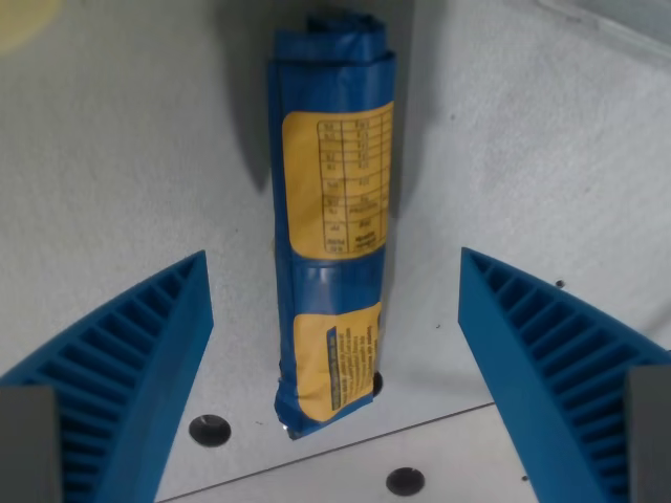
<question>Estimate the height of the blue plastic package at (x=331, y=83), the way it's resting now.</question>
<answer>It stands 3.2 cm high.</answer>
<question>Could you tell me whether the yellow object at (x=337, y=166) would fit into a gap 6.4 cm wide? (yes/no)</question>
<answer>Yes</answer>
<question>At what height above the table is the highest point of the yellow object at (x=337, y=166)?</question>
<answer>It reaches 3.1 cm.</answer>
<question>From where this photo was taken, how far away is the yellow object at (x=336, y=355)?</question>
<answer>Depth: 22.8 cm.</answer>
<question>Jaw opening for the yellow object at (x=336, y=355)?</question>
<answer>Around 2.9 cm across.</answer>
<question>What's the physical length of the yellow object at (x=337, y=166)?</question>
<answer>close to 4.8 cm</answer>
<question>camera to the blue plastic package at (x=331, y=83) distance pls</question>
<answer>Looks like 18.0 cm.</answer>
